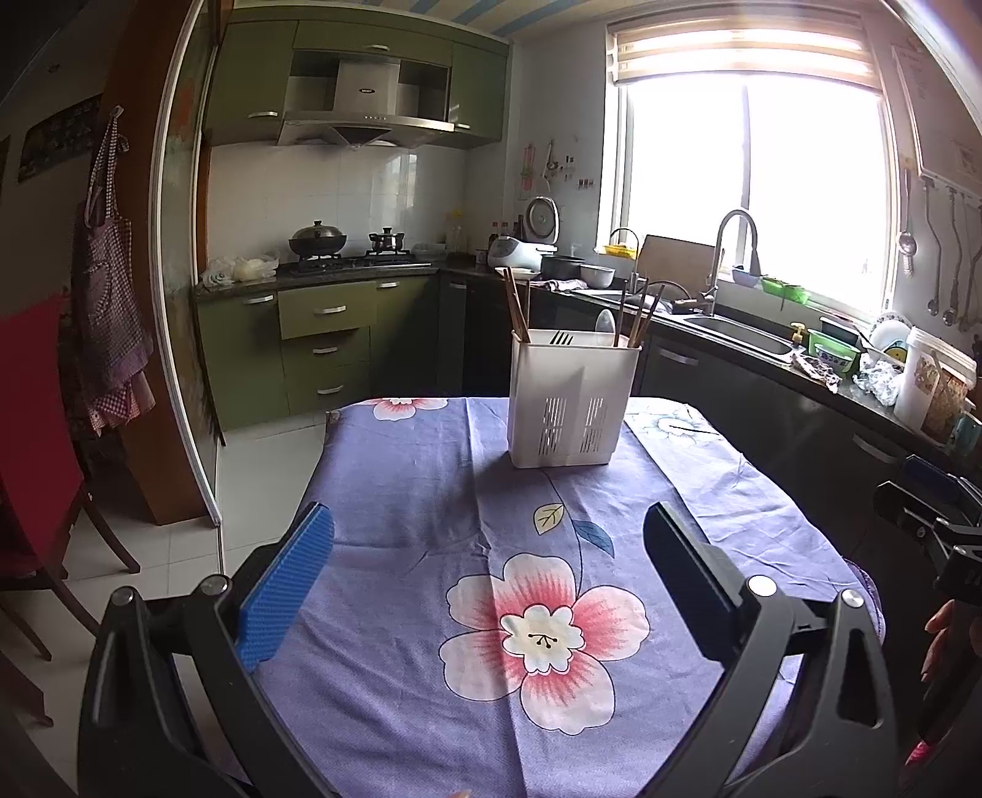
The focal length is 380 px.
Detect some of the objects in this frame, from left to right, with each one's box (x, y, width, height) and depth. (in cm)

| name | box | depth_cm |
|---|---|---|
| purple floral tablecloth | [256, 398, 609, 400] | 25.7 |
| stainless steel range hood | [277, 58, 177, 90] | 151.2 |
| black wok | [288, 220, 59, 37] | 165.4 |
| white rice cooker | [487, 236, 69, 36] | 171.1 |
| white plastic bucket | [508, 330, 132, 138] | 42.4 |
| silver faucet | [608, 227, 40, 69] | 149.2 |
| wooden cutting board | [637, 234, 77, 63] | 134.0 |
| silver faucet | [700, 208, 61, 108] | 117.3 |
| green plastic basket | [762, 277, 48, 27] | 101.0 |

